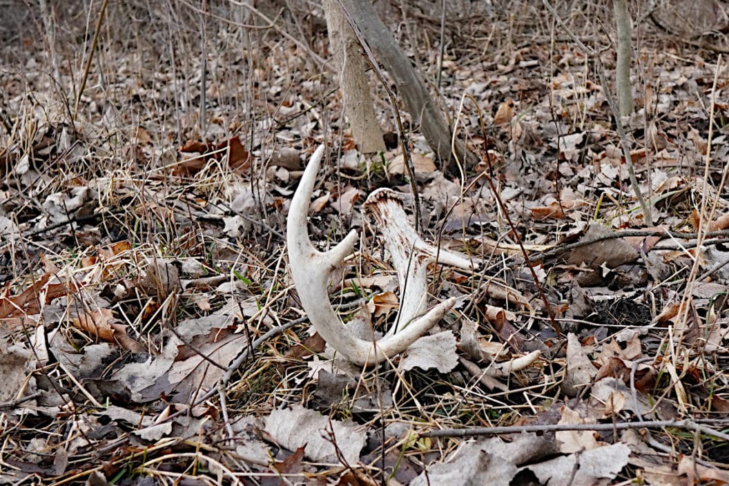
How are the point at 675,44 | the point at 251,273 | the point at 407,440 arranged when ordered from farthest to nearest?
the point at 675,44
the point at 251,273
the point at 407,440

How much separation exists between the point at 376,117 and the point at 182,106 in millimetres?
1845

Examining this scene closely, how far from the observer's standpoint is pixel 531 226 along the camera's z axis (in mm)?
3484

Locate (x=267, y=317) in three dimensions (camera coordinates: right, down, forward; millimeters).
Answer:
(-388, 297, 2738)

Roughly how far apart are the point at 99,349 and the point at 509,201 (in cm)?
226

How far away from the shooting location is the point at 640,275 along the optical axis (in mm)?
2844

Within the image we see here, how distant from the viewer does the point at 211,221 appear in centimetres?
379

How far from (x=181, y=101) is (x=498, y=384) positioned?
14.4 feet

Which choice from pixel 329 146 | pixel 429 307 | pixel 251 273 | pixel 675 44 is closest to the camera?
pixel 429 307

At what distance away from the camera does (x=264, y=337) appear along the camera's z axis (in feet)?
8.18

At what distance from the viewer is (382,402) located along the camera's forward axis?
220cm

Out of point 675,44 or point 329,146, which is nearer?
point 329,146

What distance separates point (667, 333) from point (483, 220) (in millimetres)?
1347

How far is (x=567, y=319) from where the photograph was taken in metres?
2.54

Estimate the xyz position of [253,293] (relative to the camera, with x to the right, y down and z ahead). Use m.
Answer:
(-0.48, 0.22, 2.97)

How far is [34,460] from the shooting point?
2.11 m

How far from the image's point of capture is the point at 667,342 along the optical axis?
2.36m

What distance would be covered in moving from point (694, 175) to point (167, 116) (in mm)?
3918

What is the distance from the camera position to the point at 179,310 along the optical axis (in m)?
2.92

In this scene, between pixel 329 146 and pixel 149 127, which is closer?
pixel 329 146

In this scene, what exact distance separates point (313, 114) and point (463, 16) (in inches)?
117

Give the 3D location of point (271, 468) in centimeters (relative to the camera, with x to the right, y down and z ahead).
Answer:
(-26, 64, 194)

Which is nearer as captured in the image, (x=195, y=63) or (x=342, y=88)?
(x=342, y=88)
